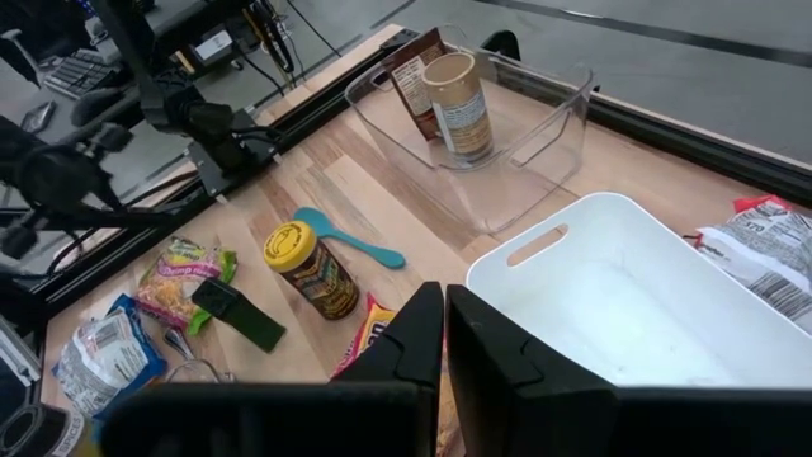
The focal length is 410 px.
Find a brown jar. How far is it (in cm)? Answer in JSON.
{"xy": [459, 107], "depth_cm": 44.6}
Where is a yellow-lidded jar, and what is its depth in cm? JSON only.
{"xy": [308, 268], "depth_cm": 36.7}
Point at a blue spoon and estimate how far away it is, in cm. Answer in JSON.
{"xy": [349, 238], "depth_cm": 49.7}
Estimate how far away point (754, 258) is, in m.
0.28
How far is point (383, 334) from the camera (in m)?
0.07
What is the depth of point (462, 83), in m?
0.43
